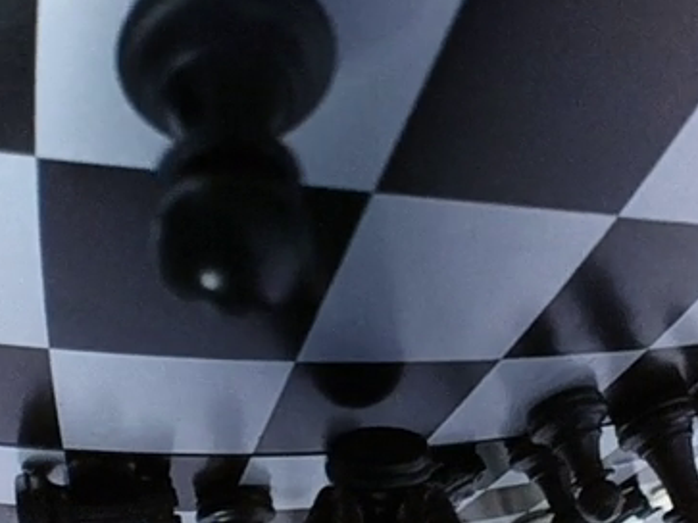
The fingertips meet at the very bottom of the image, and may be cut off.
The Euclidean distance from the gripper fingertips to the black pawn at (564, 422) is 3.8 centimeters.
